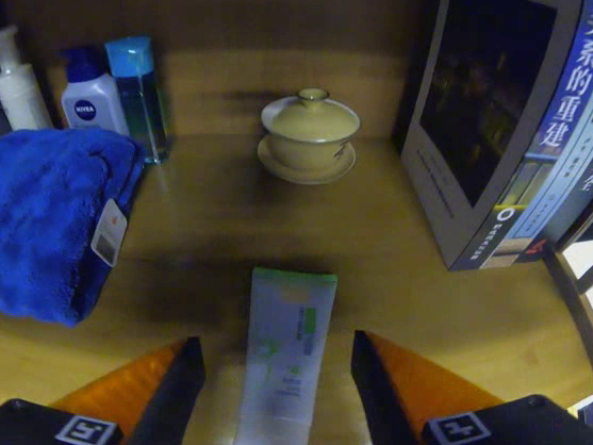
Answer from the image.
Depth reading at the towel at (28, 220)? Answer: 18.6 centimetres
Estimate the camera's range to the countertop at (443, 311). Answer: 22.1 centimetres
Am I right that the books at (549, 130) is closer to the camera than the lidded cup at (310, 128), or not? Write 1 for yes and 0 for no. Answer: 1
